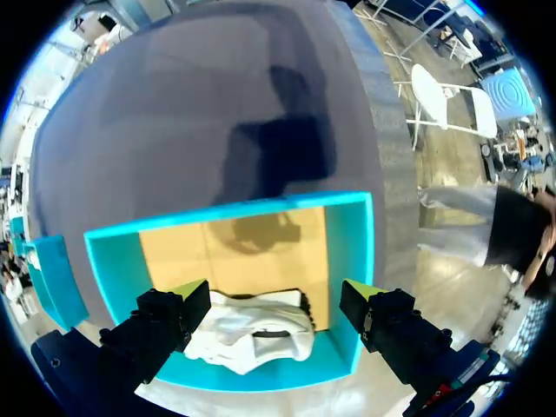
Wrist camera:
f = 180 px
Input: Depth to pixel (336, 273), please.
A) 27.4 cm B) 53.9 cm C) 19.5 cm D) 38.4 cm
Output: A
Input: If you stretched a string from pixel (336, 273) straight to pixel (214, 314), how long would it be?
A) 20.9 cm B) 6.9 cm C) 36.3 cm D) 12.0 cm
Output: A
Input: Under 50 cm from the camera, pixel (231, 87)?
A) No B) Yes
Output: B
